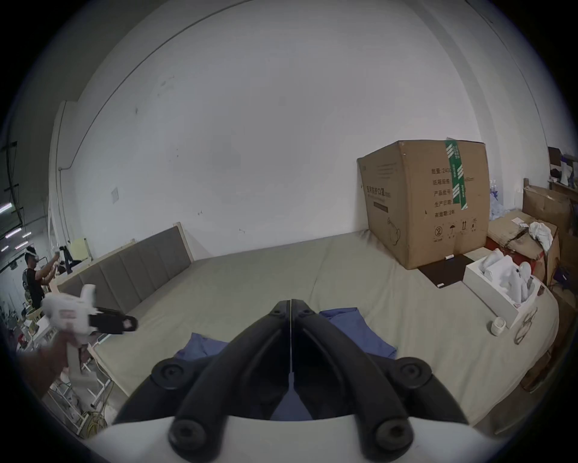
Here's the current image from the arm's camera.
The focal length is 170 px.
**I want the one farther from the camera, the surface at <433, 204> or the surface at <196, 277>.**
The surface at <196, 277>

**Tell me: the surface at <225, 264> or the surface at <194, 321>, which is nearer the camera?**
The surface at <194, 321>

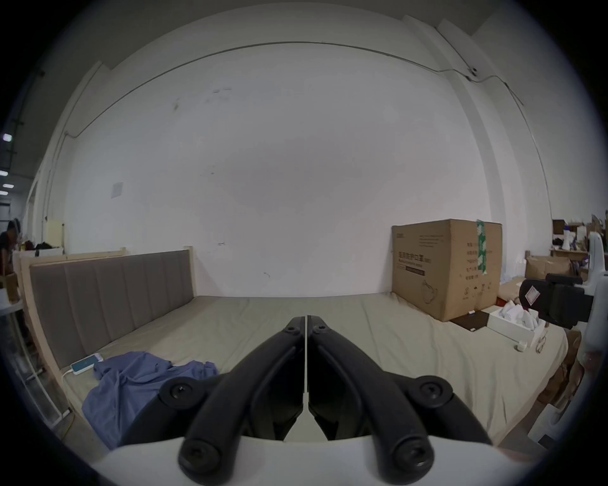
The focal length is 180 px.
**I want the one farther from the camera, the surface at <339, 111> or the surface at <432, 265>.**
The surface at <339, 111>

**Tell me: the surface at <249, 208> or the surface at <222, 370>, which is nearer the camera?**
The surface at <222, 370>

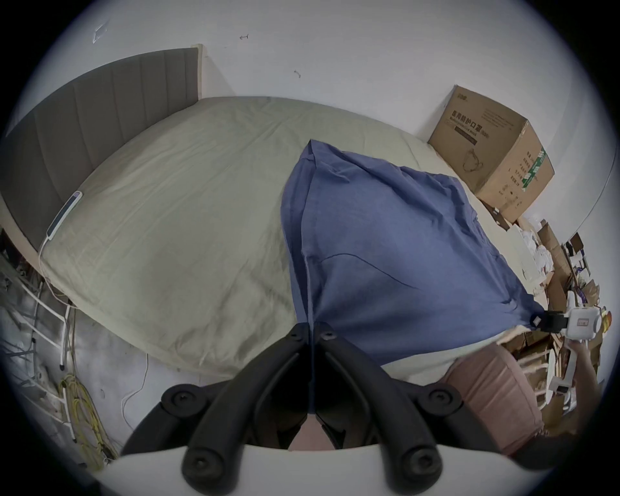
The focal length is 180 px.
**I want the one farther from the camera, the surface at <170, 182> or the surface at <246, 279>.**
The surface at <170, 182>

**Tell me: the surface at <366, 252> or the surface at <407, 201>, which is nearer the camera?**
The surface at <366, 252>

